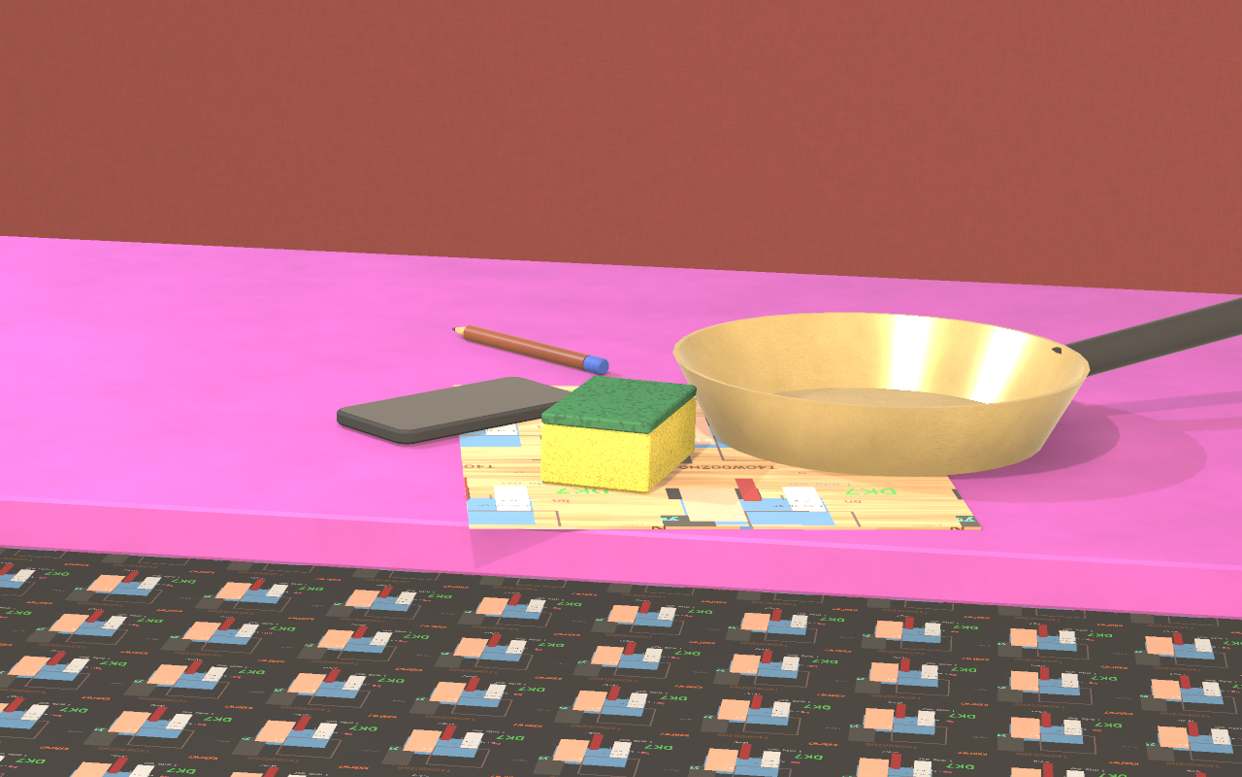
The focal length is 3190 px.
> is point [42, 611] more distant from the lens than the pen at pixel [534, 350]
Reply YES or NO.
YES
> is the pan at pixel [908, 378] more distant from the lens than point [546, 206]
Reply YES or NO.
NO
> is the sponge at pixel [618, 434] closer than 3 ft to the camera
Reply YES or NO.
NO
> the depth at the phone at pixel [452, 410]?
Approximately 6.1 ft.
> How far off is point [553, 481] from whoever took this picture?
Looks like 5.7 ft.
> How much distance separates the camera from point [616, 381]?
Roughly 5.9 ft from the viewpoint.
